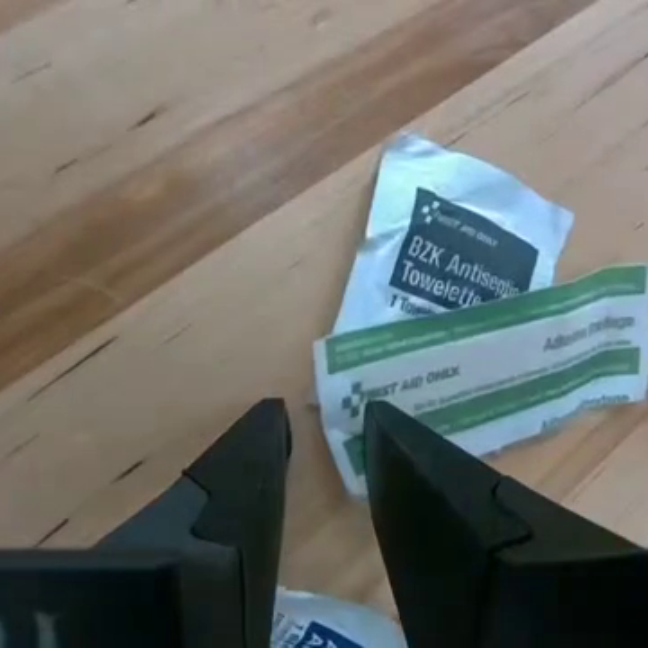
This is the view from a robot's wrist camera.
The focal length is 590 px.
Is the green-and-white strip hovering to the left of the claw? Return JSON.
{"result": false}
Which way do you shift the gripper sideways to narrow the gap between it and the white antiseptic towelette packet? Return JSON.
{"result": "right"}
What vertical direction in the picture is the green-and-white strip from the white antiseptic towelette packet, up or down? Return JSON.
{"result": "down"}
